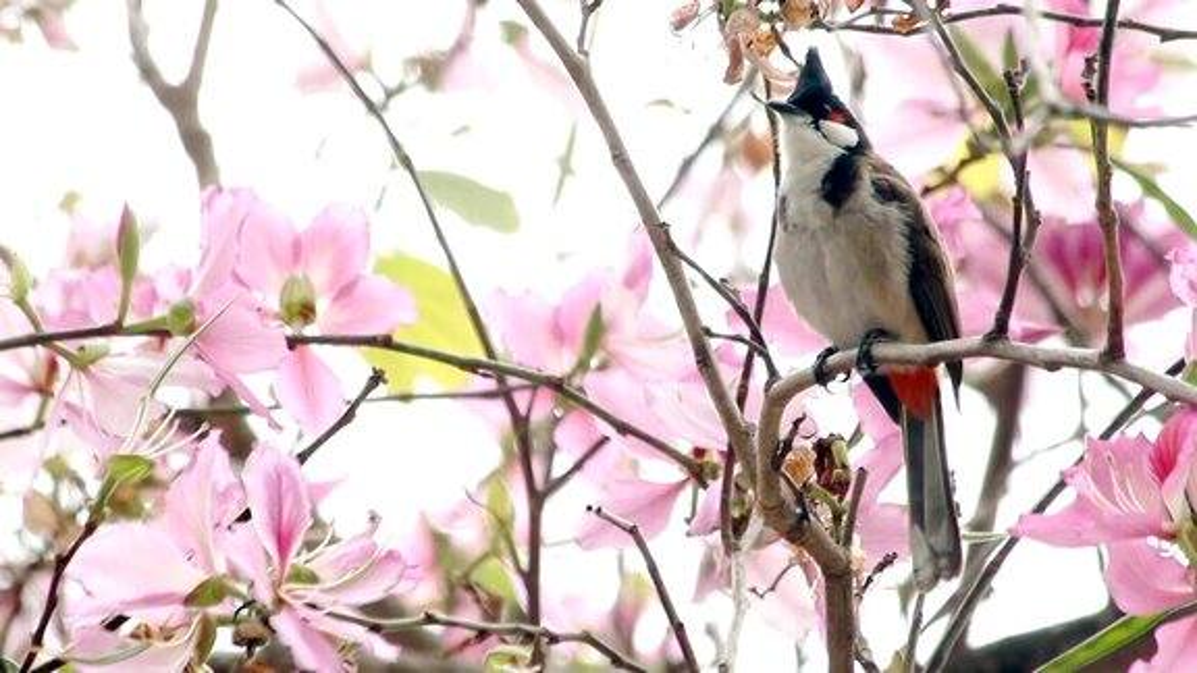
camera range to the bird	113.9 centimeters
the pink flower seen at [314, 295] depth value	98.4 centimeters
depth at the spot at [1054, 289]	98.8 centimeters
